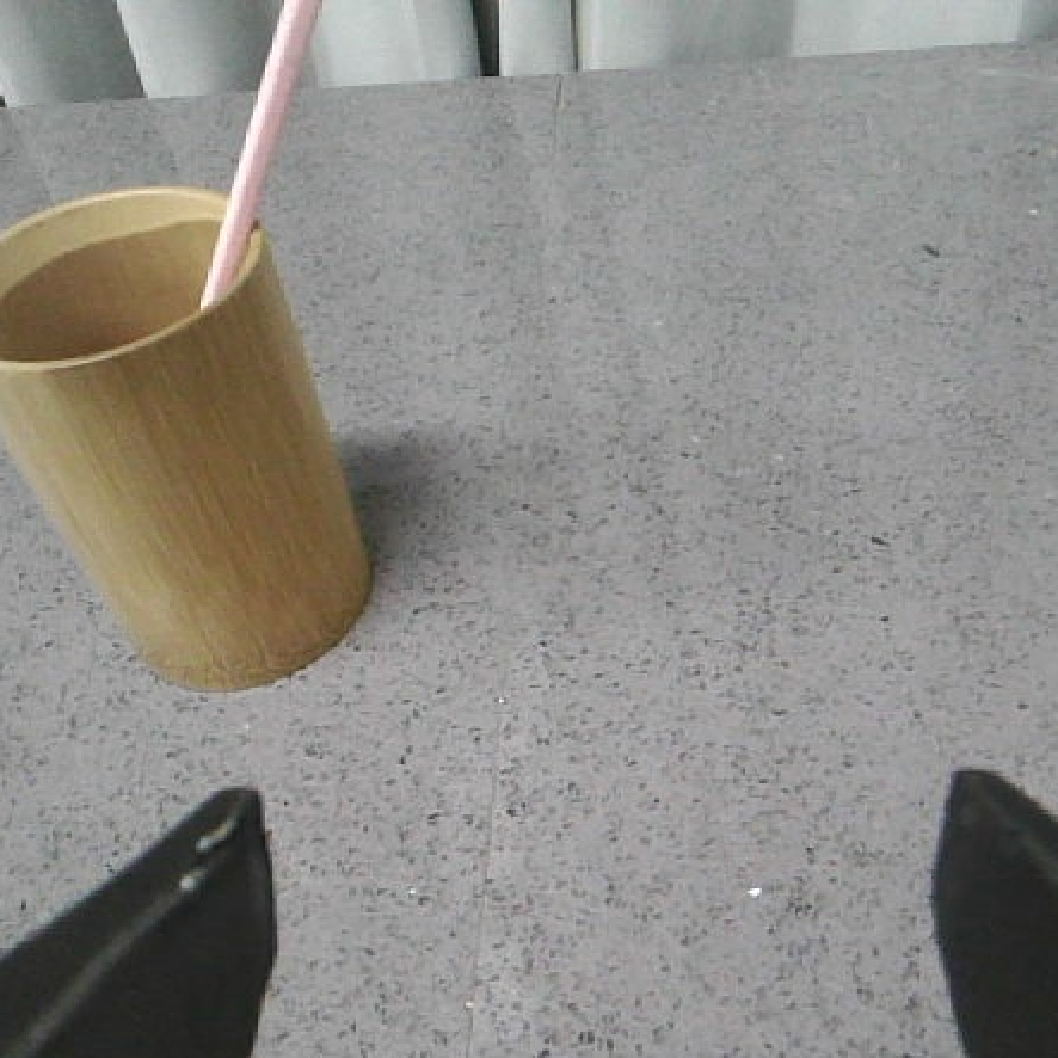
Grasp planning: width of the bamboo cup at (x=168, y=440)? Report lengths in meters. About 0.077 m.
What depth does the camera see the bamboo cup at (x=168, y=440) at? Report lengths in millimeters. Approximately 290 mm.
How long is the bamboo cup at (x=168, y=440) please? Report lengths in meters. 0.144 m.
